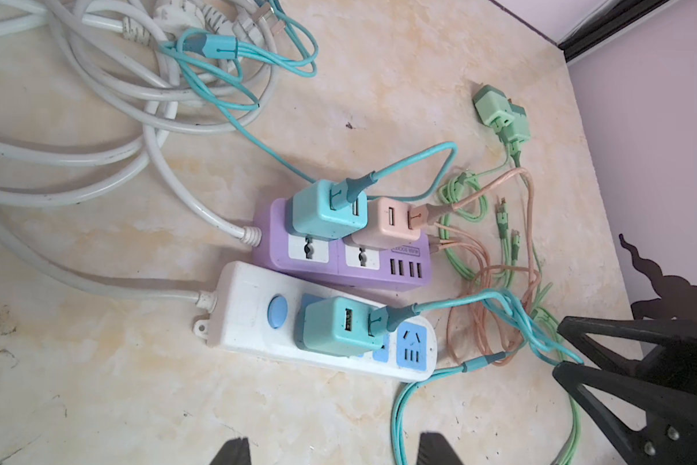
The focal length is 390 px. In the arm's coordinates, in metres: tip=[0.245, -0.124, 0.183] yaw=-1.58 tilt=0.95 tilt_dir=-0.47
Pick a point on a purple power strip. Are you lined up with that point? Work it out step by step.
Purple power strip: pixel (323, 261)
Where the gripper would land if it went straight down: (172, 420)
Gap right in the picture ≈ 0.087 m
Gap up in the picture ≈ 0.100 m
Picture right, in the arm's axes = (cos(yaw), sin(yaw)) = (cos(-1.58), sin(-1.58)) = (-0.009, -1.000)
Picture up, in the arm's axes = (-sin(yaw), cos(yaw)) = (1.000, -0.009)
Move = gap right × picture right + gap up × picture up = 0.087 × (-0.009, -1.000) + 0.100 × (1.000, -0.009) = (0.099, -0.088) m
Goal = tip + move = (0.245, -0.124) + (0.099, -0.088) = (0.344, -0.212) m
Length of the move = √(0.099² + (-0.088)²) = 0.132 m
Lined up (within 0.02 m)? 0.132 ≥ 0.02, so no
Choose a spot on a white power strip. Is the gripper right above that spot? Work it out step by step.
White power strip: pixel (254, 321)
Where the gripper would land if it went straight down: (172, 420)
Gap right in the picture ≈ 0.037 m
Gap up in the picture ≈ 0.054 m
Picture right, in the arm's axes = (cos(yaw), sin(yaw)) = (cos(-1.58), sin(-1.58)) = (-0.009, -1.000)
Picture up, in the arm's axes = (-sin(yaw), cos(yaw)) = (1.000, -0.009)
Move = gap right × picture right + gap up × picture up = 0.037 × (-0.009, -1.000) + 0.054 × (1.000, -0.009) = (0.054, -0.037) m
Goal = tip + move = (0.245, -0.124) + (0.054, -0.037) = (0.299, -0.161) m
Length of the move = √(0.054² + (-0.037)²) = 0.065 m
Lined up (within 0.02 m)? 0.065 ≥ 0.02, so no
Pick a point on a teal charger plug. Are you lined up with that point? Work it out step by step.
Teal charger plug: pixel (315, 220)
Where the gripper would land if it went straight down: (172, 420)
Gap right in the picture ≈ 0.058 m
Gap up in the picture ≈ 0.111 m
Picture right, in the arm's axes = (cos(yaw), sin(yaw)) = (cos(-1.58), sin(-1.58)) = (-0.009, -1.000)
Picture up, in the arm's axes = (-sin(yaw), cos(yaw)) = (1.000, -0.009)
Move = gap right × picture right + gap up × picture up = 0.058 × (-0.009, -1.000) + 0.111 × (1.000, -0.009) = (0.110, -0.059) m
Goal = tip + move = (0.245, -0.124) + (0.110, -0.059) = (0.355, -0.183) m
Length of the move = √(0.110² + (-0.059)²) = 0.125 m
Lined up (within 0.02 m)? 0.125 ≥ 0.02, so no
